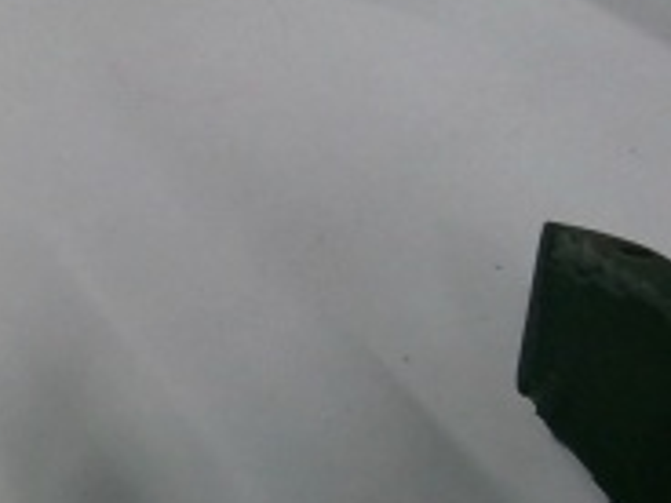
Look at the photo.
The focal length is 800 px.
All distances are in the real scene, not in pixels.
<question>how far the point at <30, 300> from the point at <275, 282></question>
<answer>42 millimeters</answer>
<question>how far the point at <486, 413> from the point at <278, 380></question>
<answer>31 millimeters</answer>
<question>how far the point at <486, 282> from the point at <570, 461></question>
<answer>30 millimeters</answer>
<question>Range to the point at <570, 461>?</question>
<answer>About 123 millimeters.</answer>
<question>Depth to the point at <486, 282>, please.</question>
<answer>I'd say 138 millimeters.</answer>
